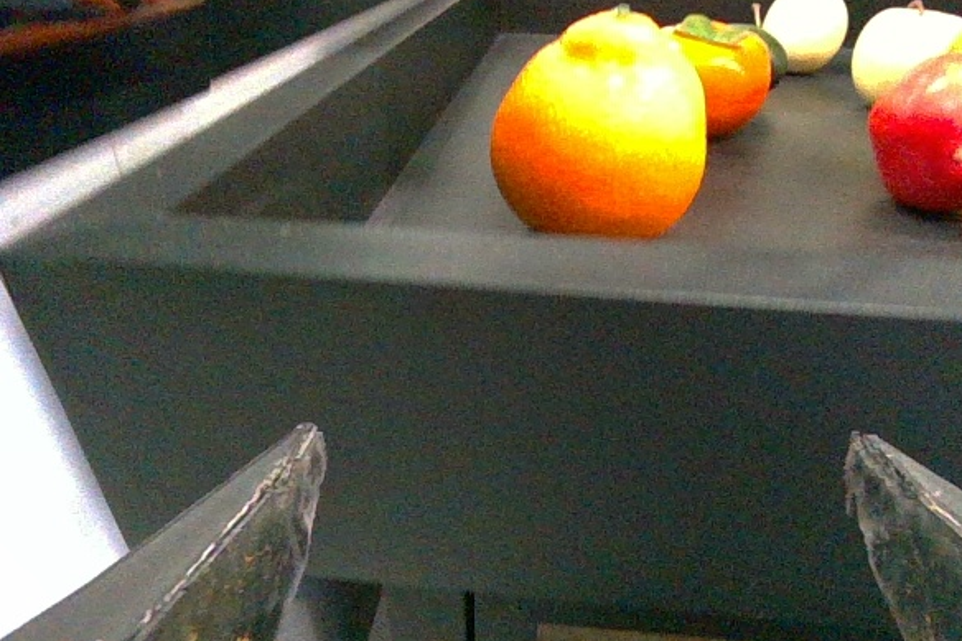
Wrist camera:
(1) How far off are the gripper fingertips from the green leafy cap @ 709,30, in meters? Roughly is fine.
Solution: 0.38 m
